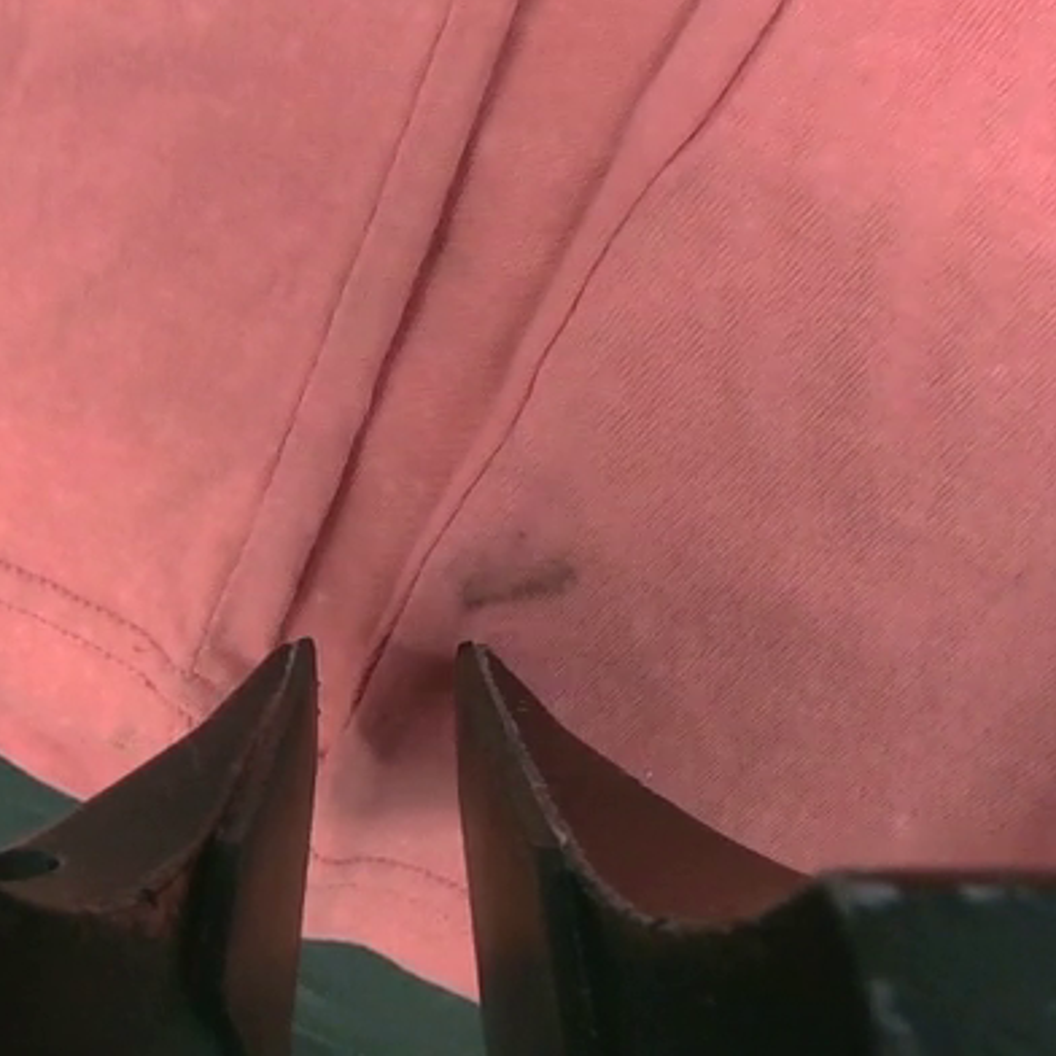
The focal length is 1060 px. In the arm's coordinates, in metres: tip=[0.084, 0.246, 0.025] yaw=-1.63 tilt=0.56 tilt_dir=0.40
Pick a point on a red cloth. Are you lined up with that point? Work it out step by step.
Red cloth: at (685, 297)
Going straight down, the gripper lands at: (412, 623)
Error right in the picture: about 0.036 m
Error up in the picture: about 0.051 m
Picture right, in the arm's axes = (cos(yaw), sin(yaw)) = (cos(-1.63), sin(-1.63)) = (-0.059, -0.998)
Picture up, in the arm's axes = (-sin(yaw), cos(yaw)) = (0.998, -0.059)
Move = error right * picture right + error up * picture up = 0.036 * (-0.059, -0.998) + 0.051 * (0.998, -0.059) = (0.049, -0.039) m
Target = tip + move = (0.084, 0.246) + (0.049, -0.039) = (0.133, 0.207) m
Distance to move = sqrt(0.049^2 + (-0.039)^2) = 0.063 m
Lined up (within 0.02 m)? 0.063 >= 0.02, so no
